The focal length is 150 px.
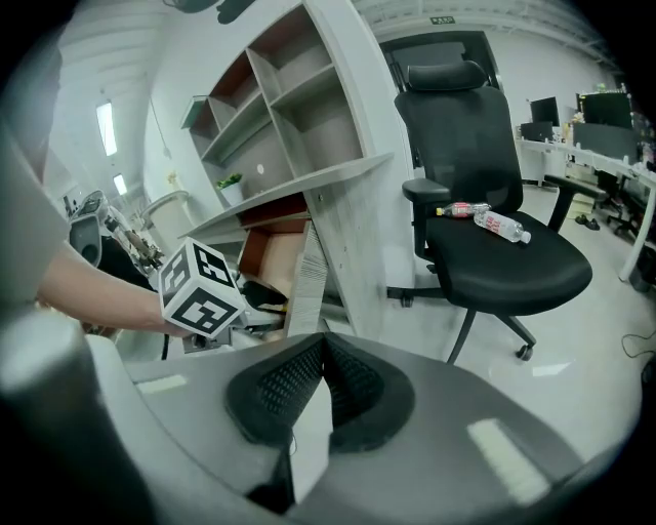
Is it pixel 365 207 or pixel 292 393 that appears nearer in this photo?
pixel 292 393

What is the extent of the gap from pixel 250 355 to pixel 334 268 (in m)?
0.211

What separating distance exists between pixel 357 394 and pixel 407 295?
750 millimetres

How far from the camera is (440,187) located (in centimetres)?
25.0

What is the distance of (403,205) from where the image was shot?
498 millimetres

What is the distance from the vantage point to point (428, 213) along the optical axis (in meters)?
0.557

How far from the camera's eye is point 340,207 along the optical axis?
28.2 cm

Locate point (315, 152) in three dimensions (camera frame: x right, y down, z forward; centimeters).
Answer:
(-4.0, -39.5, 51.7)

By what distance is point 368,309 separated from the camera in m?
0.461

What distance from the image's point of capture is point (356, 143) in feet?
1.448

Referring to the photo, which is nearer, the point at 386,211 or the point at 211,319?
the point at 211,319

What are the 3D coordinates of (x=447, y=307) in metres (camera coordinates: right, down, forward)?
(0.595, 0.244, 0.627)

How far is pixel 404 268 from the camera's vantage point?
0.652 m

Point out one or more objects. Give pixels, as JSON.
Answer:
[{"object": "black office chair", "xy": [493, 246]}]

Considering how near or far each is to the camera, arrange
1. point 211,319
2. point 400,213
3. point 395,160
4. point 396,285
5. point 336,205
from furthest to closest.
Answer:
point 396,285 > point 400,213 > point 395,160 > point 336,205 > point 211,319

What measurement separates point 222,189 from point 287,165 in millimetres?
355

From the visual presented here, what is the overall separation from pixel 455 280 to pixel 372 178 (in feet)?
1.293

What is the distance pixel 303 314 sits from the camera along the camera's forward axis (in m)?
0.238
